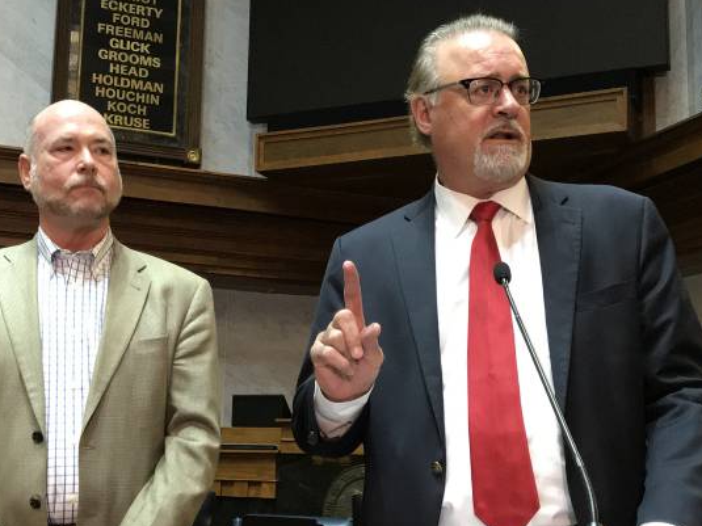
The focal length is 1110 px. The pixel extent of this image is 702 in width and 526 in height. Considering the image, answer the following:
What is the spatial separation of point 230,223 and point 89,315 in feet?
14.5

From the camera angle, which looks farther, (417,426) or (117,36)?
(117,36)

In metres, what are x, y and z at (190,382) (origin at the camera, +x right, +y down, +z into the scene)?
(-0.39, 0.29, 2.70)

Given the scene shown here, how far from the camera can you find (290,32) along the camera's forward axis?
7018mm

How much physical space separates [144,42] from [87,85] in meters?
0.49

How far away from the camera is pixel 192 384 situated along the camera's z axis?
106 inches

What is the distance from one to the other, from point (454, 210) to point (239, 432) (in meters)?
4.08

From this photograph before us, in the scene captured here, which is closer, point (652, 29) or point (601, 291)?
point (601, 291)

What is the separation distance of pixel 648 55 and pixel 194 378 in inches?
165

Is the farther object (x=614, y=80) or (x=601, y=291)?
(x=614, y=80)

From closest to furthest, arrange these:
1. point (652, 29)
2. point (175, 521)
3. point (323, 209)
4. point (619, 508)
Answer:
point (619, 508) → point (175, 521) → point (652, 29) → point (323, 209)

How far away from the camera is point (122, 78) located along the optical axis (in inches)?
271

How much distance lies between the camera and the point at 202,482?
261cm

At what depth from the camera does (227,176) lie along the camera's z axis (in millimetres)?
6909

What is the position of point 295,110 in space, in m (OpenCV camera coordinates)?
(-0.34, -0.94, 6.86)

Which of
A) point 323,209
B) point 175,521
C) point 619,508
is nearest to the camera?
point 619,508

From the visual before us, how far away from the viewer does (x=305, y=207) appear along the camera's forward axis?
7140 millimetres

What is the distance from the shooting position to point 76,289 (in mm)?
2752

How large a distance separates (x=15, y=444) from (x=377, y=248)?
966mm

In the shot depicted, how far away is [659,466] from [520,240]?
1.74 feet

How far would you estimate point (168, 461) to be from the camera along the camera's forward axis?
8.50 ft

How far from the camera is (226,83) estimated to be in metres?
7.16

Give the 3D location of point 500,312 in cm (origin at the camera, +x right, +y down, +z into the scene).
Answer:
(27, 9, 198)
